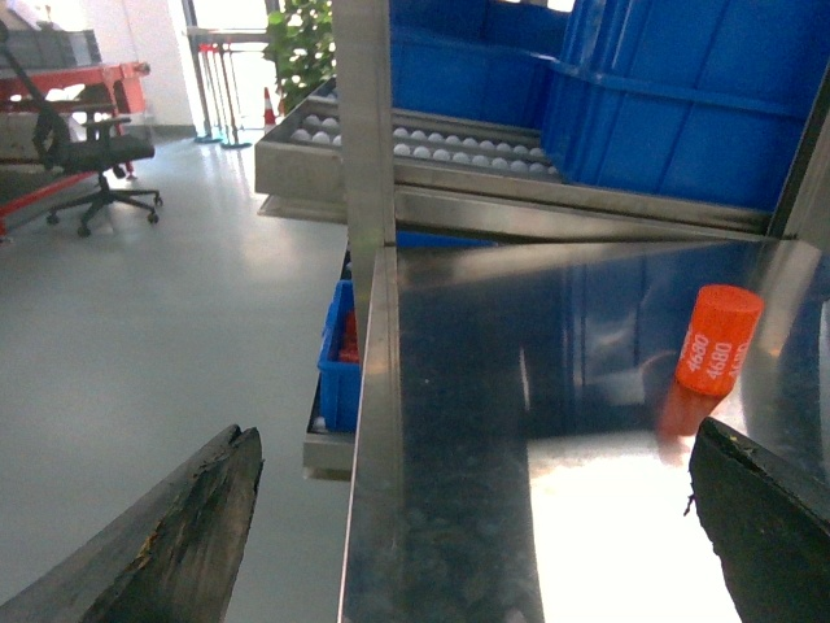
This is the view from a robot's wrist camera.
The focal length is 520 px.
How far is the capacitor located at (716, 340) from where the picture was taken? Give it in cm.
41.4 cm
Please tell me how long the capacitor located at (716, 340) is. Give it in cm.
9.5 cm
